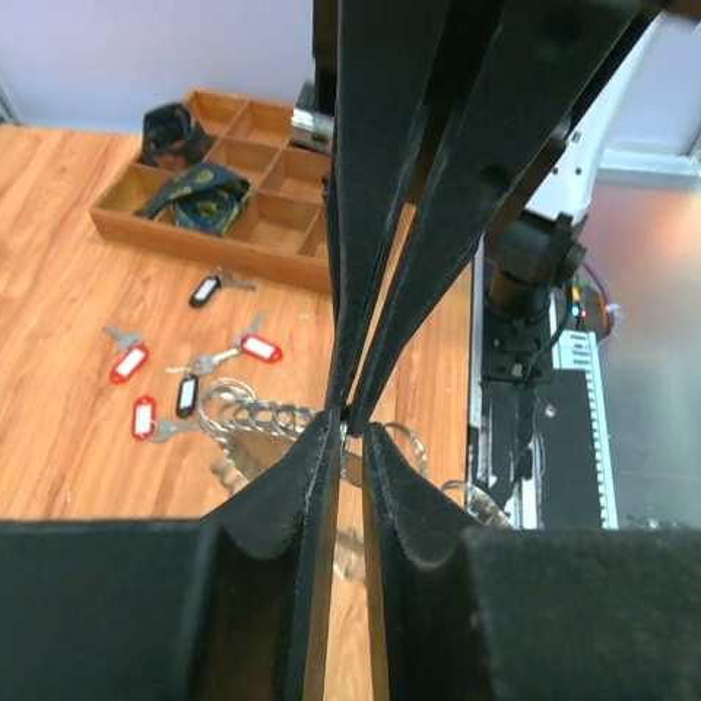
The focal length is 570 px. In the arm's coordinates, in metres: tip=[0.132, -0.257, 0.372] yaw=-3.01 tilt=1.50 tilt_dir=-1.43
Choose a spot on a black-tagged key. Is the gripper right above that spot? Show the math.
Black-tagged key: at (186, 405)
Spot straight below the gripper: (372, 649)
Error right in the picture ≈ -0.180 m
Error up in the picture ≈ 0.208 m
Picture right, in the arm's axes = (cos(yaw), sin(yaw)) = (cos(-3.01), sin(-3.01)) = (-0.991, -0.131)
Picture up, in the arm's axes = (-sin(yaw), cos(yaw)) = (0.131, -0.991)
Move = error right × picture right + error up × picture up = -0.180 × (-0.991, -0.131) + 0.208 × (0.131, -0.991) = (0.206, -0.183) m
Target = tip + move = (0.132, -0.257) + (0.206, -0.183) = (0.338, -0.440) m
Distance to move = √(0.206² + (-0.183)²) = 0.276 m
Lined up (within 0.02 m)? 0.276 ≥ 0.02, so no
